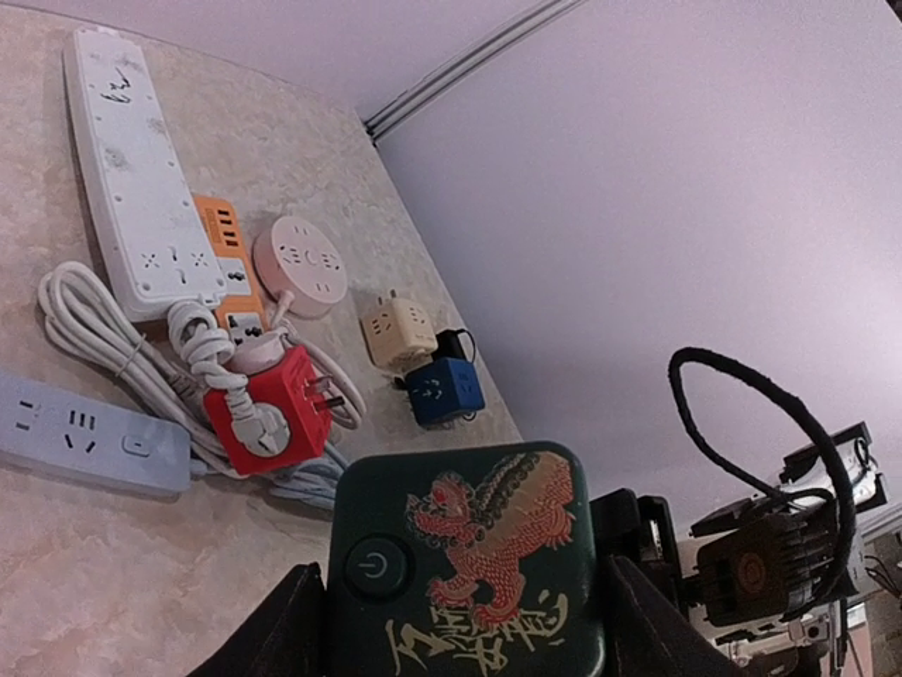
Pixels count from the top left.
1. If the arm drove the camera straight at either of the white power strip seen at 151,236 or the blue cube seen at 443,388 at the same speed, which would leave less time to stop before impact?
the white power strip
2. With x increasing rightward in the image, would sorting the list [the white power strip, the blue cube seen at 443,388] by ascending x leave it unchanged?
yes
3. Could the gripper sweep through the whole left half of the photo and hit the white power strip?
yes
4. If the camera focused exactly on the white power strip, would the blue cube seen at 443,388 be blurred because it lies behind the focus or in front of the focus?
behind the focus
